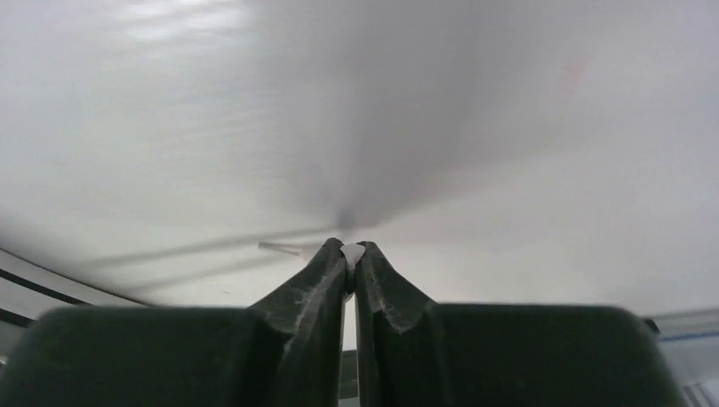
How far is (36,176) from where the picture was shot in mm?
120

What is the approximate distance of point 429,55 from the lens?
0.325 ft

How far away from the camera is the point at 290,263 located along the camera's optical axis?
172 mm

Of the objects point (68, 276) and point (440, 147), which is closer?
point (440, 147)

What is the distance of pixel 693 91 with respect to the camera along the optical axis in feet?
0.376

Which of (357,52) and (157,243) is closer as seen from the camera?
(357,52)

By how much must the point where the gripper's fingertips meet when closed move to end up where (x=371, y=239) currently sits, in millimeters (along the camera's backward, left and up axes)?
(-13, -9, 2)

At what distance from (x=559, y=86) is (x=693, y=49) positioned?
0.037 meters

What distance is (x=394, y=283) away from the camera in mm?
96

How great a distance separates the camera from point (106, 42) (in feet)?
0.294

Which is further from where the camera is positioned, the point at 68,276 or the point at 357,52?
the point at 68,276

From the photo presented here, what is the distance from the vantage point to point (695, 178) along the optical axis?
14.8 cm

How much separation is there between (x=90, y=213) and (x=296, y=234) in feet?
0.254

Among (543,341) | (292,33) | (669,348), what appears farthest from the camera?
(669,348)

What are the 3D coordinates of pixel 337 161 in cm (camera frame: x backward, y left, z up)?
(-12.6, 0.6, 1.4)

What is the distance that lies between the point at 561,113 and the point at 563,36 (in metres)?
0.028

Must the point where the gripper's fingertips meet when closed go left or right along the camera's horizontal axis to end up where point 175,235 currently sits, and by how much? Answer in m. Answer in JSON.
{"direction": "left", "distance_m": 0.072}

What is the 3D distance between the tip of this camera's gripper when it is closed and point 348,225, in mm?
10

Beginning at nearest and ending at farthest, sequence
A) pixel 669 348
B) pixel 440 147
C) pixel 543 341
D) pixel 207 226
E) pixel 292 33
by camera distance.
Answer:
pixel 543 341, pixel 292 33, pixel 440 147, pixel 207 226, pixel 669 348

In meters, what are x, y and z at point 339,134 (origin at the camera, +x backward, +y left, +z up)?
(-0.117, 0.005, 0.022)

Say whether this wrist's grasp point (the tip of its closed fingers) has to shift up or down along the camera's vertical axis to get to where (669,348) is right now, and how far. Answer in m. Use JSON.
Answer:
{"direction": "down", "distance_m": 0.112}

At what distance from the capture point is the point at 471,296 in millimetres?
216

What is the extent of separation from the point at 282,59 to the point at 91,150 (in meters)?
0.070

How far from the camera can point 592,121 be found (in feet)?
0.396

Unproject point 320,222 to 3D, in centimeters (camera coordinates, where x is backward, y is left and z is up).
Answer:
(-15.1, 1.5, -0.8)

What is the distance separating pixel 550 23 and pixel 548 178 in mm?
64
